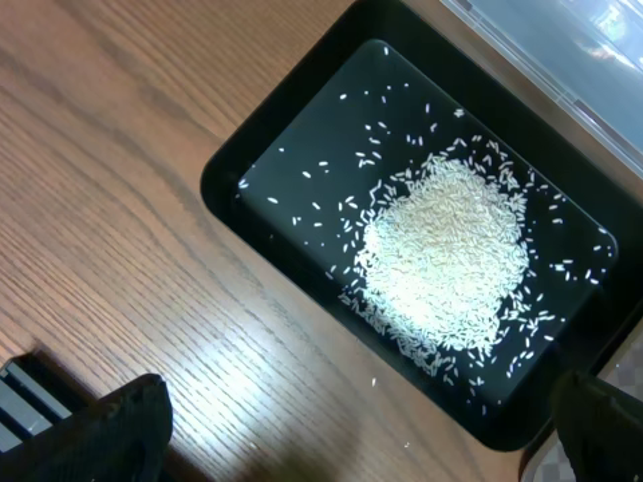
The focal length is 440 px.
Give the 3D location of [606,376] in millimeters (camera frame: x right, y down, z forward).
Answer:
(205, 98, 294)

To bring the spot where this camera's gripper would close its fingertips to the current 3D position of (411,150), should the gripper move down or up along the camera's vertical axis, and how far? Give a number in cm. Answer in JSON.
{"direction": "up", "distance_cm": 10.0}

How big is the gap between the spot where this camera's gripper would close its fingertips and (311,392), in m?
0.225

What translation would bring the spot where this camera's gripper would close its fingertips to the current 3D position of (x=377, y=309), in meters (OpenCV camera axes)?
(0.032, 0.015, 0.211)

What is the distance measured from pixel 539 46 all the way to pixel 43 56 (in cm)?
35.8

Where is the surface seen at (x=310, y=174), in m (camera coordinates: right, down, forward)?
(-0.007, -0.047, 0.314)

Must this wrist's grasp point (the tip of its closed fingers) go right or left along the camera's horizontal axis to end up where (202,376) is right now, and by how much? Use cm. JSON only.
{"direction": "left", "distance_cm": 9.0}

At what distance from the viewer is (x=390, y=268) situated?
1.005 ft

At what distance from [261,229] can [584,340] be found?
0.240 meters

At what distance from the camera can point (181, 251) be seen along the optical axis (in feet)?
1.039

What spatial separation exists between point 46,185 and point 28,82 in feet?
0.251

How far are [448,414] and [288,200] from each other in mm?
185

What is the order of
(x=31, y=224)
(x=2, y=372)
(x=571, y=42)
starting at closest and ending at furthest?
(x=571, y=42)
(x=2, y=372)
(x=31, y=224)

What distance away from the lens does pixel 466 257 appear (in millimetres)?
304

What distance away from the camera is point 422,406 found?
0.302 m

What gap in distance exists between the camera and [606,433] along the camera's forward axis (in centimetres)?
7.3

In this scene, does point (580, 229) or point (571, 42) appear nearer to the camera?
point (571, 42)

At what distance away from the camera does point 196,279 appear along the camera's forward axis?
1.034ft

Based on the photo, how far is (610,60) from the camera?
0.262m

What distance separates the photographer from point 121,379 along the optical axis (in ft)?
1.029

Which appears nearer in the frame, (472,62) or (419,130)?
(472,62)

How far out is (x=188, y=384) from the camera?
12.26 inches

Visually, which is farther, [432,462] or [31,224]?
[31,224]

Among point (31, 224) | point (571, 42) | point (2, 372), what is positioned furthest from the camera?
point (31, 224)

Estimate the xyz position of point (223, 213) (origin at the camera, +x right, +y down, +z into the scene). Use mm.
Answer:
(-67, -19, 309)

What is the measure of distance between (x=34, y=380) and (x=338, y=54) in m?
0.298

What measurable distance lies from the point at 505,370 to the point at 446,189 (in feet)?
0.446
